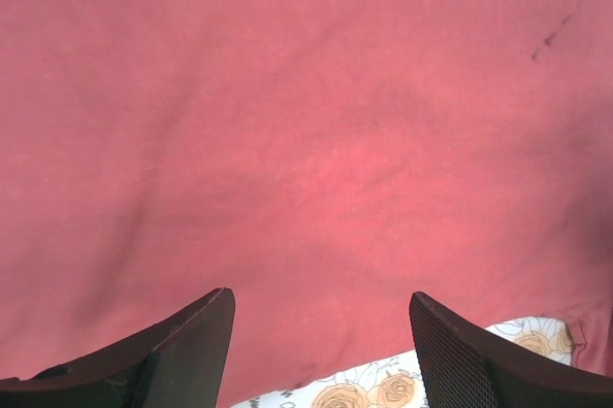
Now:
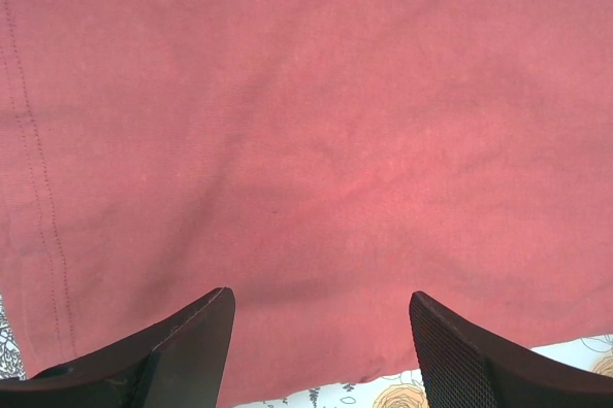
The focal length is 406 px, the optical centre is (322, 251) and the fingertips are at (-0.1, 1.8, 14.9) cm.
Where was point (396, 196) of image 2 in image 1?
[309, 214]
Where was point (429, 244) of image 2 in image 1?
[345, 255]
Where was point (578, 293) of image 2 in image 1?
[485, 286]
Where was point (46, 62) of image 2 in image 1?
out of view
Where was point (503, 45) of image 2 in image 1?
[394, 70]
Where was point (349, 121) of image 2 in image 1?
[259, 148]
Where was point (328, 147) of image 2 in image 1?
[243, 174]
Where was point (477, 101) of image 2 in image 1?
[377, 122]
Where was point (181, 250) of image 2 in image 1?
[111, 276]
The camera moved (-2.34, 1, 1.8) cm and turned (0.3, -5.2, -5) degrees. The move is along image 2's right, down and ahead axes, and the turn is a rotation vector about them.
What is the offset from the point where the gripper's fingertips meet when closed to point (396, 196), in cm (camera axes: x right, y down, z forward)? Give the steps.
Match in image 1: (309, 214)
Lens distortion: small
With the camera's turn undone = (309, 214) rotated by (-0.3, 5.2, 5) degrees = (349, 217)
Shift in x = 349 - 396 = -47 px
Pixels from centre = 349 - 322 = 27 px
Depth = (focal length * move right - pixels from centre * move ahead) / shift = (406 * (-2.34) - 27 * 1.8) / (-47) = (-950.04 - 48.6) / (-47) = -998.64 / (-47) = 21.2 cm
Right of the camera = (x - centre x) * depth / focal length = (396 - 322) * 21.2 / 406 = 3.9 cm
Down from the camera = (y - centre y) * depth / focal length = (196 - 251) * 21.2 / 406 = -2.9 cm
Offset = (right, down, depth) - fingertips = (3.9, -2.9, 21.2) - (-0.1, 1.8, 14.9) = (4.0, -4.7, 6.3) cm
If I closed now, would that point be between the fingertips? no
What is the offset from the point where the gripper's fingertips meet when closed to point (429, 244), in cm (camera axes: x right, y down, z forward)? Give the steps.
Match in image 1: (345, 255)
Lens distortion: small
With the camera's turn undone = (345, 255) rotated by (-0.3, 5.2, 5) degrees = (382, 261)
Shift in x = 382 - 429 = -47 px
Pixels from centre = 382 - 322 = 60 px
Depth = (focal length * move right - pixels from centre * move ahead) / shift = (406 * (-2.34) - 60 * 1.8) / (-47) = (-950.04 - 108) / (-47) = -1058.04 / (-47) = 22.5 cm
Right of the camera = (x - centre x) * depth / focal length = (429 - 322) * 22.5 / 406 = 5.9 cm
Down from the camera = (y - centre y) * depth / focal length = (244 - 251) * 22.5 / 406 = -0.4 cm
Offset = (right, down, depth) - fingertips = (5.9, -0.4, 22.5) - (-0.1, 1.8, 14.9) = (6.0, -2.2, 7.6) cm
If I closed now, would that point be between the fingertips? no
